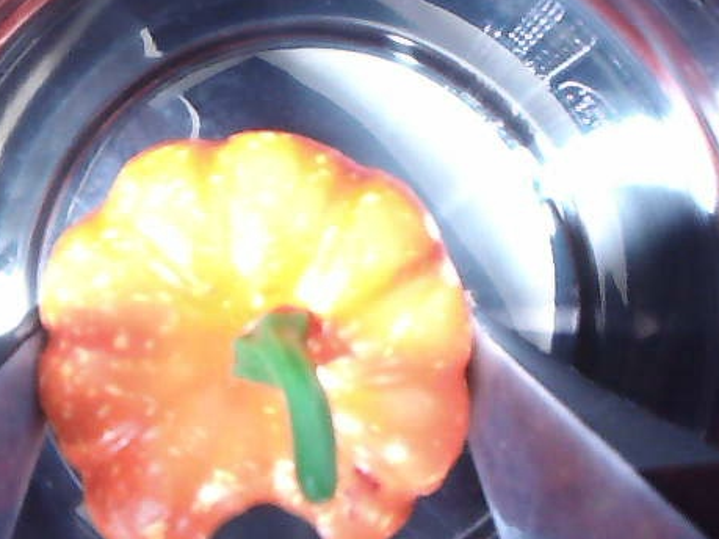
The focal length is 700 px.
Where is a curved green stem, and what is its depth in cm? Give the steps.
Location: (295, 401)
Opposite edges: (264, 314), (308, 501)
Apparent span = sqrt((308 - 264)^2 + (501 - 314)^2) = 192 px
Actual span: about 2.5 cm
Distance = focal length * actual span / apparent span = 700 * 2.5 / 192 = 9.1 cm
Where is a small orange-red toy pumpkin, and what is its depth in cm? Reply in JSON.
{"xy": [252, 329], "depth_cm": 10.3}
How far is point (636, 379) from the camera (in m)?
0.160
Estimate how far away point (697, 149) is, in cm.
14.8
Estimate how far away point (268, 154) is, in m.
0.113
